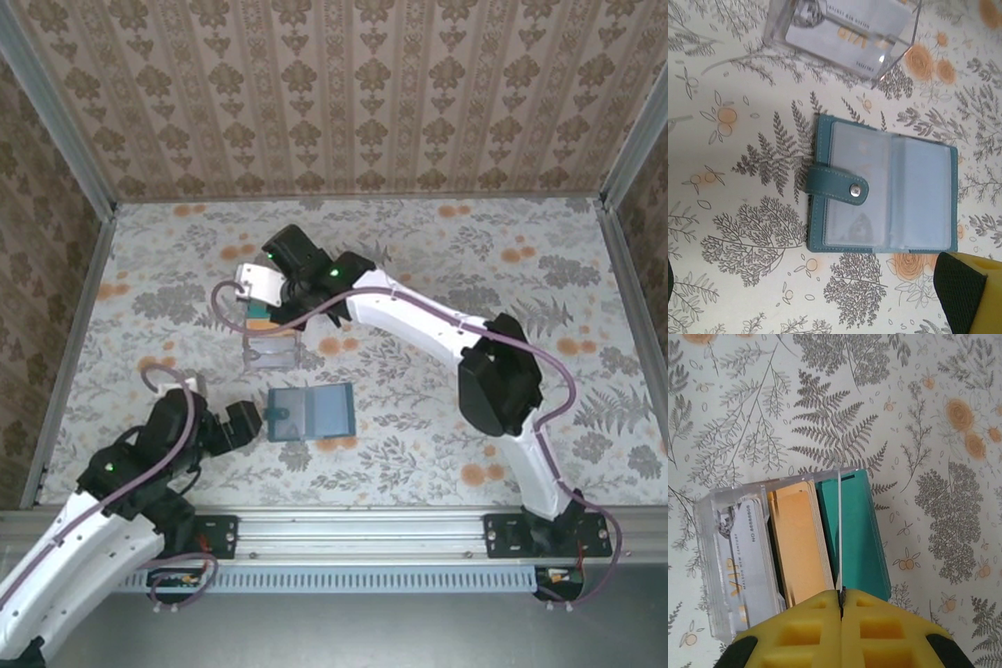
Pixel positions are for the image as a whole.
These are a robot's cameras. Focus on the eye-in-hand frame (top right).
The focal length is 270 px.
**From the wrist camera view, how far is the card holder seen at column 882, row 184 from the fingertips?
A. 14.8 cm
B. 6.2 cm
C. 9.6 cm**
A.

